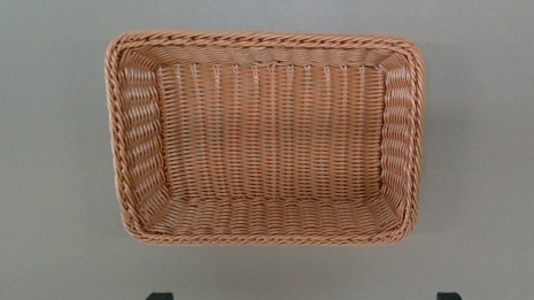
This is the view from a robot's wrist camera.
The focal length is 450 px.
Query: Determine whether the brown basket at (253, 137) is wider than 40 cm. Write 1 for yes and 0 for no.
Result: 0
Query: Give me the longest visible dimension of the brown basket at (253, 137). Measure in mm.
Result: around 341 mm
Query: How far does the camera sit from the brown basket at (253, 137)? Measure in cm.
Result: around 55 cm
